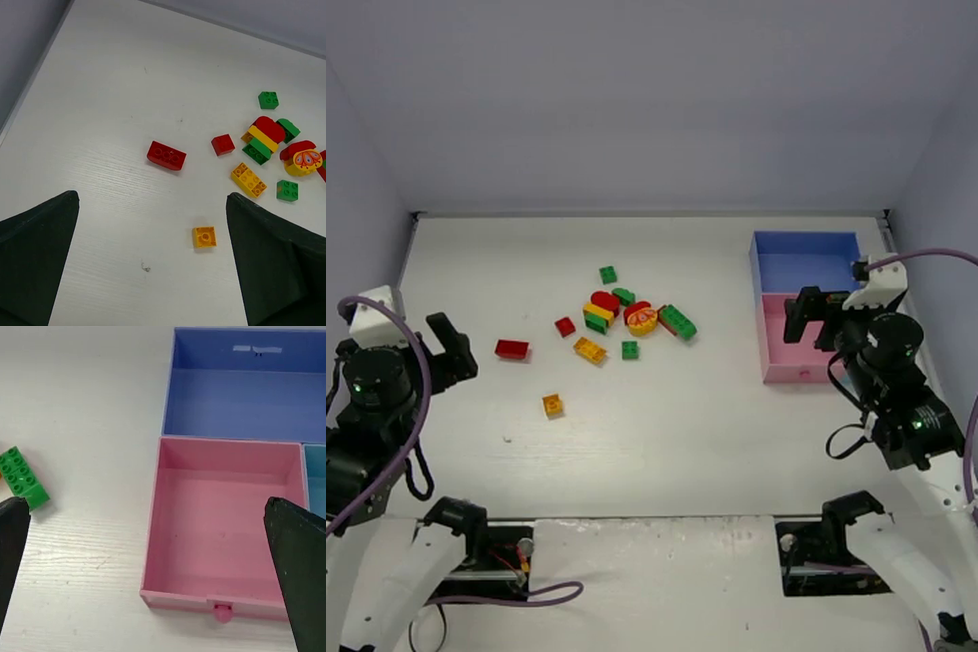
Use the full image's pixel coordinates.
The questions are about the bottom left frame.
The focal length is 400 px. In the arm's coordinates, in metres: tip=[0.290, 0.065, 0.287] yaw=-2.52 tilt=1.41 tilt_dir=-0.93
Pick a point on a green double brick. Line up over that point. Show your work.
Green double brick: pixel (20, 476)
Spot straight below the gripper: (173, 622)
Offset right in the picture ≈ -0.169 m
Offset up in the picture ≈ 0.152 m
Picture right, in the arm's axes = (cos(yaw), sin(yaw)) = (cos(-2.52), sin(-2.52)) = (-0.813, -0.582)
Picture up, in the arm's axes = (-sin(yaw), cos(yaw)) = (0.582, -0.813)
Move = offset right · picture right + offset up · picture up = -0.169 · (-0.813, -0.582) + 0.152 · (0.582, -0.813) = (0.226, -0.025) m
Target = tip + move = (0.290, 0.065) + (0.226, -0.025) = (0.516, 0.040) m
Distance to move = √(0.226² + (-0.025)²) = 0.227 m
Lined up already (within 0.02 m)? 0.227 ≥ 0.02, so no
